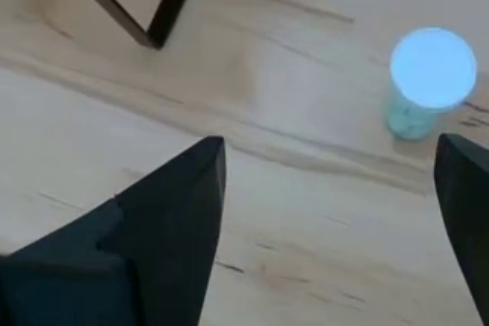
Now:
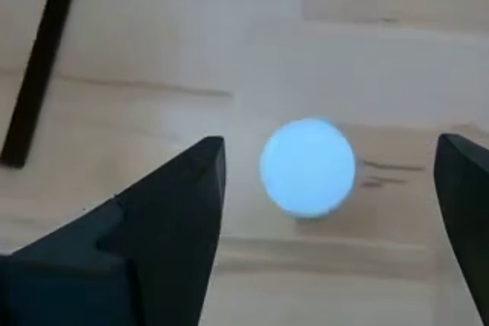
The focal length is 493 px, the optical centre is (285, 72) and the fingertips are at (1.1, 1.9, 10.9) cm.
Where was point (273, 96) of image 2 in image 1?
[391, 28]
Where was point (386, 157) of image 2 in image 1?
[487, 102]
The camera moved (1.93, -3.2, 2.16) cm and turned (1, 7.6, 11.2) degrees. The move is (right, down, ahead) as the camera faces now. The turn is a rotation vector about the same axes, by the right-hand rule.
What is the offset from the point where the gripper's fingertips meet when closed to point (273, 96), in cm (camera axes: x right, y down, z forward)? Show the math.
In image 1: (391, 28)
Lens distortion: small
Corrected for the turn = (391, 28) rotated by (-1, -7.6, -11.2) degrees = (315, 24)
Parallax in y = 24 − 96 = -72 px
Pixels from centre = 24 − 72 = -48 px
Depth = (focal length × move down − pixels from centre × move ahead) ÷ parallax = (493 × (-3.2) − (-48) × 2.16) ÷ (-72) = (-1577.6 − (-103.68)) ÷ (-72) = -1473.92 ÷ (-72) = 20.5 cm
Right of the camera = (x − centre x) × depth ÷ focal length = (273 − 285) × 20.5 ÷ 493 = -0.5 cm
Down from the camera = (y − centre y) × depth ÷ focal length = (96 − 72) × 20.5 ÷ 493 = 1.0 cm
Offset = (right, down, depth) − fingertips = (-0.5, 1.0, 20.5) − (1.1, 1.9, 10.9) = (-1.6, -0.9, 9.6) cm
Between the fingers? no
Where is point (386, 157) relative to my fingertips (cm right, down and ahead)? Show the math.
In image 1: (487, 102)
Lens distortion: small
Corrected for the turn = (487, 102) rotated by (-1, -7.6, -11.2) degrees = (417, 77)
Parallax in y = 77 − 157 = -80 px
Pixels from centre = 77 − 72 = 5 px
Depth = (focal length × move down − pixels from centre × move ahead) ÷ parallax = (493 × (-3.2) − 5 × 2.16) ÷ (-80) = (-1577.6 − 10.8) ÷ (-80) = -1588.4 ÷ (-80) = 19.9 cm
Right of the camera = (x − centre x) × depth ÷ focal length = (386 − 285) × 19.9 ÷ 493 = 4.1 cm
Down from the camera = (y − centre y) × depth ÷ focal length = (157 − 72) × 19.9 ÷ 493 = 3.4 cm
Offset = (right, down, depth) − fingertips = (4.1, 3.4, 19.9) − (1.1, 1.9, 10.9) = (3.0, 1.5, 9.0) cm
Between the fingers? no
